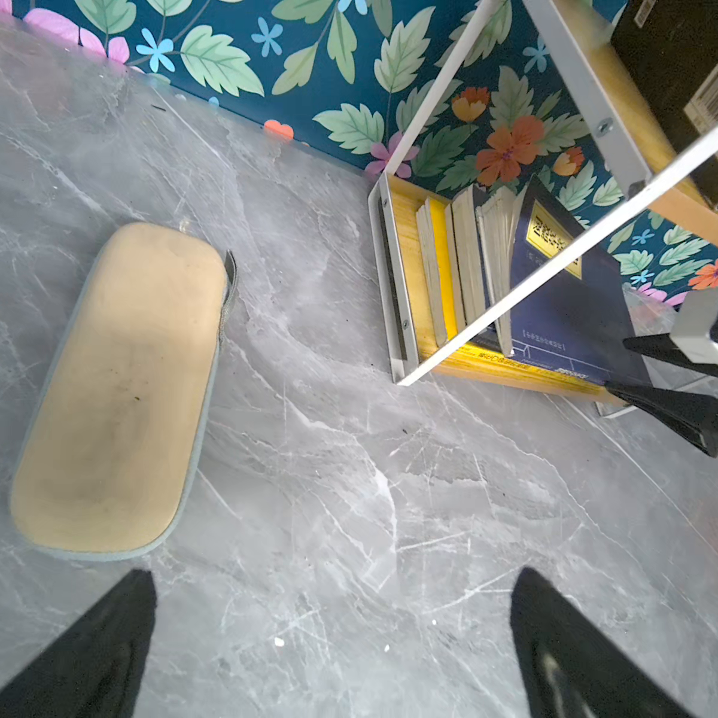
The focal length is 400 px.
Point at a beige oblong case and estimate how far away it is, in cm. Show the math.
Location: (110, 455)
Opposite edges: (73, 557), (188, 236)
Span in pixels = √((188 - 73)² + (557 - 236)²) = 341 px
Actual span ≈ 17.0 cm
Depth = focal length · actual span / span in pixels = 400 · 17.0 / 341 = 19.9 cm
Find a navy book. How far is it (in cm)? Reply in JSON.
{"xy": [572, 327], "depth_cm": 33.9}
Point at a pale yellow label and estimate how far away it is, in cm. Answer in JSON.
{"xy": [548, 237], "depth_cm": 33.2}
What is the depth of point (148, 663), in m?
0.194
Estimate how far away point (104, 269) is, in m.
0.223
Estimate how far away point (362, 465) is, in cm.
29.1
